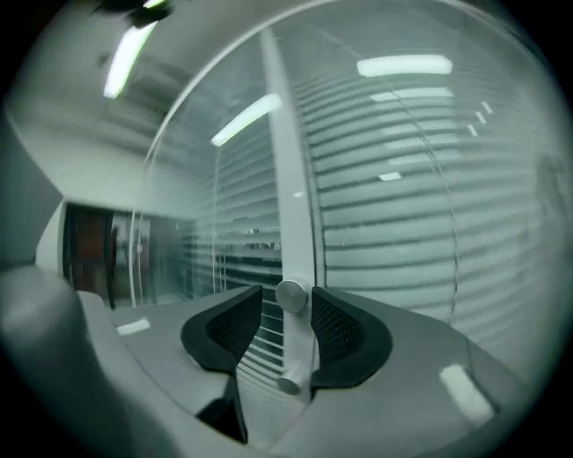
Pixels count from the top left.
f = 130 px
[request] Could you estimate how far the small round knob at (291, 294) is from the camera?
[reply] I'd estimate 4 in.
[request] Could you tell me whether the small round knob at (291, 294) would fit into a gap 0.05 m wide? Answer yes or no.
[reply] Yes
